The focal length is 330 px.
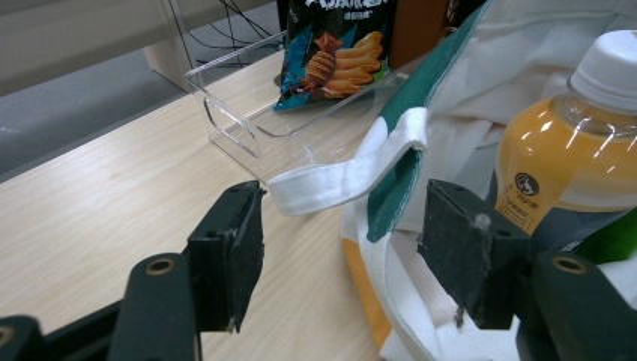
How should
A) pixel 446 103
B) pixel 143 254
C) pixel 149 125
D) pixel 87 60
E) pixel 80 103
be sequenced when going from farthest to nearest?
pixel 80 103
pixel 87 60
pixel 149 125
pixel 446 103
pixel 143 254

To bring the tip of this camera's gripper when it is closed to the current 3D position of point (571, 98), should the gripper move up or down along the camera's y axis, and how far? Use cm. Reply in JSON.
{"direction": "up", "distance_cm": 4.0}

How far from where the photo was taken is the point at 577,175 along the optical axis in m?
0.127

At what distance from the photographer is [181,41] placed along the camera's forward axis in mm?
1483

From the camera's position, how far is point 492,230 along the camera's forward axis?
2.82 inches

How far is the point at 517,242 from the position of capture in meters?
0.069

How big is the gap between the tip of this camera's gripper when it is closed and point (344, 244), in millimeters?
131

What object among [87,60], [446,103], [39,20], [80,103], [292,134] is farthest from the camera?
[80,103]

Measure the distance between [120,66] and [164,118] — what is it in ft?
6.567

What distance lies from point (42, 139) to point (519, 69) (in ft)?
6.257

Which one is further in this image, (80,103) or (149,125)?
(80,103)

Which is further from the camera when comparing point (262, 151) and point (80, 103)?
point (80, 103)

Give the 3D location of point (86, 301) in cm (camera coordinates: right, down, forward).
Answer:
(-17.1, 8.9, 23.8)

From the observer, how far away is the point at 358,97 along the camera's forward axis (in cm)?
28.5

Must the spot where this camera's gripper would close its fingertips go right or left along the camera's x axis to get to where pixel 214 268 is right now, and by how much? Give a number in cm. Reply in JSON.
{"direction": "left", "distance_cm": 3.2}

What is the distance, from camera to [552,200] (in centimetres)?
13.7

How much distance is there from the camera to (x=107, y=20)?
1.240 m

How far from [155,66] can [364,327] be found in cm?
207.2

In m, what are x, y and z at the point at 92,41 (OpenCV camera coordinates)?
(-0.866, -0.534, 1.237)

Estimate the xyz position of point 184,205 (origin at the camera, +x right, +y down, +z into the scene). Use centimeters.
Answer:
(-12.4, 2.2, 30.0)

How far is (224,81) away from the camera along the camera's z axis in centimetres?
36.0

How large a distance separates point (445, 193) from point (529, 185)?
0.251ft

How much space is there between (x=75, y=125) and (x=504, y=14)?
1885 millimetres

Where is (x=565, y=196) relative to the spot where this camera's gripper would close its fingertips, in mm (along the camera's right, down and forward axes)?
(92, -1, 19)

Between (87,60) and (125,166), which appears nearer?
(125,166)

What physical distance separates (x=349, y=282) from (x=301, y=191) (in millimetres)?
110

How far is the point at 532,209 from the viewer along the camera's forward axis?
146 mm
